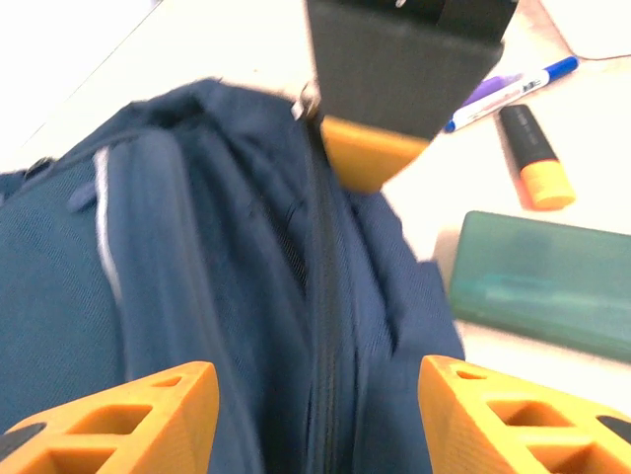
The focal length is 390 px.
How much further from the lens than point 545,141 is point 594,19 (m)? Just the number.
0.054
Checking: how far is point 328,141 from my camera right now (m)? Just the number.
0.130
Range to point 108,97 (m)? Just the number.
0.476
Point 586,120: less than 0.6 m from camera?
yes
